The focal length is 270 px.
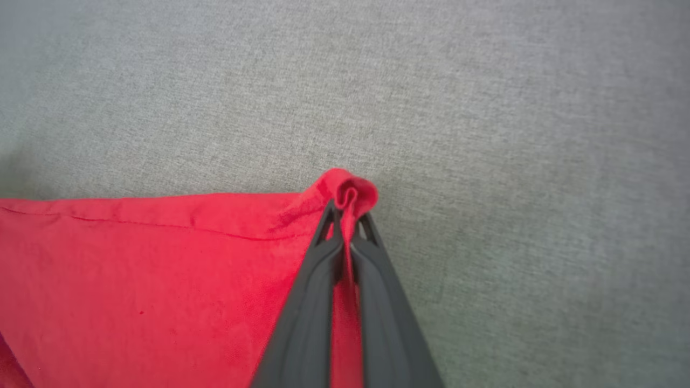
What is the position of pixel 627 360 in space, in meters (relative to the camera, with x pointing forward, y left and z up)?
(0.112, -0.133, -0.080)

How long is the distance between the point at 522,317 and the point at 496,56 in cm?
14.9

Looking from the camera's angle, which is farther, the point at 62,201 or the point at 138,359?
the point at 62,201

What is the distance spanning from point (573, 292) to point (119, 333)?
25.3 centimetres

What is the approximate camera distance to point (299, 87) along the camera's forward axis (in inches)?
6.97

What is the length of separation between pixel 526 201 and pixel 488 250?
0.03m

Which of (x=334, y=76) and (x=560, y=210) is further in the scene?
(x=334, y=76)

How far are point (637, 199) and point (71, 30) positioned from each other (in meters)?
0.49

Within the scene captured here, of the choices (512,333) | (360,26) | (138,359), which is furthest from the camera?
(360,26)

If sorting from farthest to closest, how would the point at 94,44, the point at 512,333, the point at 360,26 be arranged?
the point at 94,44 → the point at 360,26 → the point at 512,333

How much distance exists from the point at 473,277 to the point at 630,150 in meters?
0.11

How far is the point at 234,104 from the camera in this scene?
0.601 feet

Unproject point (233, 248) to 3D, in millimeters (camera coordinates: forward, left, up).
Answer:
(153, 65, -34)

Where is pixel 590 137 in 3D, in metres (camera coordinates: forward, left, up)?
(0.137, -0.134, 0.029)

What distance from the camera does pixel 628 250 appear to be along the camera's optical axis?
0.12 metres

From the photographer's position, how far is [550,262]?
126 millimetres

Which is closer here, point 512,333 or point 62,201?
point 512,333

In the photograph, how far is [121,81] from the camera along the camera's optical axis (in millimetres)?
214

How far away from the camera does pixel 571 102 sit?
0.14 m

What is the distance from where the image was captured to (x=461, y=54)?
0.535ft

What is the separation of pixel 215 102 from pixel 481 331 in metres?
0.22

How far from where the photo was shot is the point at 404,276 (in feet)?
0.45

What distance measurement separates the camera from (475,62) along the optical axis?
16.0cm
